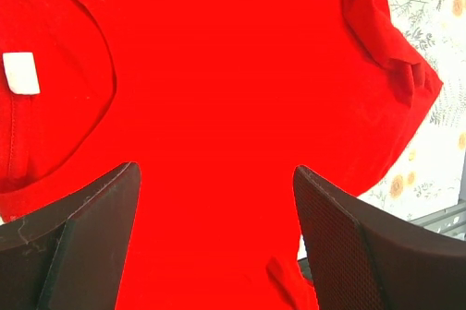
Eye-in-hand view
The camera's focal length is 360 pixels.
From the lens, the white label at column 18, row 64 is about 220 mm away.
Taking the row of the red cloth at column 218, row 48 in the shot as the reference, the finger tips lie below it.
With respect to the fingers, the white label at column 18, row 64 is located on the left.
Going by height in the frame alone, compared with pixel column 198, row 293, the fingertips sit higher.
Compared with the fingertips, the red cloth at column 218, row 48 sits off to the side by 2 mm to the right.
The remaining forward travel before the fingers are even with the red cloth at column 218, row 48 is 176 mm.
